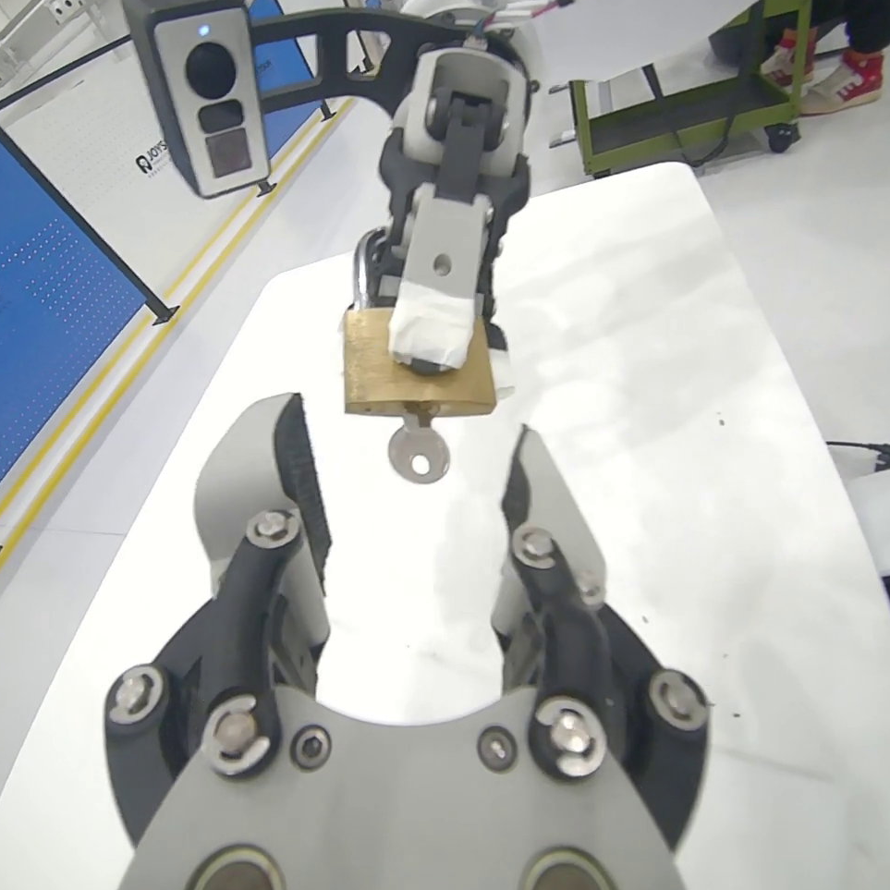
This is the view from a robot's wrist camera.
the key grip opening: 21 millimeters.
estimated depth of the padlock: 128 millimeters.
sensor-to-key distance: 141 millimeters.
